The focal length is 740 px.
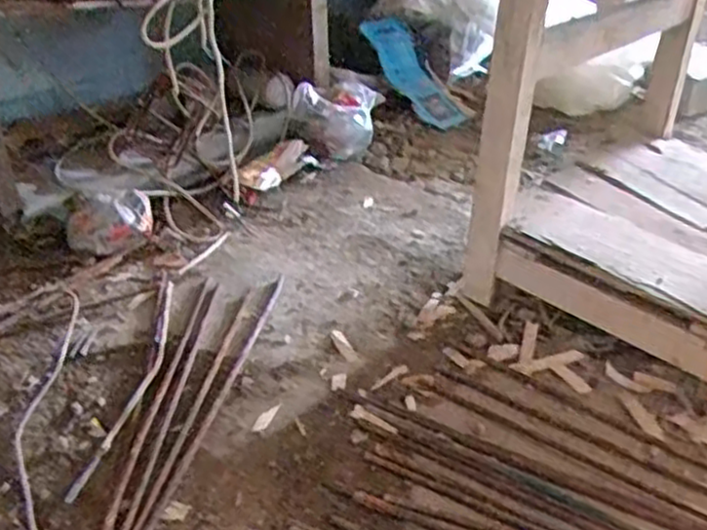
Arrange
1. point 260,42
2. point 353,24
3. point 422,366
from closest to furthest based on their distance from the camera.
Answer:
point 422,366
point 260,42
point 353,24

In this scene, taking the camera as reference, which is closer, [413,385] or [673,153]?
[413,385]

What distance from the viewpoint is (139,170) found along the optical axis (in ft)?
4.755

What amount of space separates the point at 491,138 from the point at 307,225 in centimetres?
47.7

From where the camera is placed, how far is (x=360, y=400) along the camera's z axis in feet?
3.286

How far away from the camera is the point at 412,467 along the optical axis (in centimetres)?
90.1

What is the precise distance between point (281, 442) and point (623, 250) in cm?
54.7

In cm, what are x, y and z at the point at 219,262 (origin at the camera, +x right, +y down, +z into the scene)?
(-23.2, -0.4, 128.9)

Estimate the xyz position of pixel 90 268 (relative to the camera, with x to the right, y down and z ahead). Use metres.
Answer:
(-0.443, 0.006, 1.251)

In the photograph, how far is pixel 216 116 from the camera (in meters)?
1.513

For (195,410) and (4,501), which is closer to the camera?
(4,501)

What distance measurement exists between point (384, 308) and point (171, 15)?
65.1cm

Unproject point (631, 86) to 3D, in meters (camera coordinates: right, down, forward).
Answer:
(0.720, -0.464, 1.921)

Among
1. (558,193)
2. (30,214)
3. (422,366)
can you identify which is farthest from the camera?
(30,214)

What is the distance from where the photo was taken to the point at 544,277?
112.0 centimetres

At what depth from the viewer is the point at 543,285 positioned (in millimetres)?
1129

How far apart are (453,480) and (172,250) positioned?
2.234ft

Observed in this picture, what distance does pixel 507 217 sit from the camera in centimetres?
109.9

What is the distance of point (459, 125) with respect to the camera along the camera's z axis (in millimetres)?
1852

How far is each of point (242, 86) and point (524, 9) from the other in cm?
80.8

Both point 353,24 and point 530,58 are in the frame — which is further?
point 353,24

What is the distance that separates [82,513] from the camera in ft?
2.801

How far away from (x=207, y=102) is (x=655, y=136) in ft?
2.869
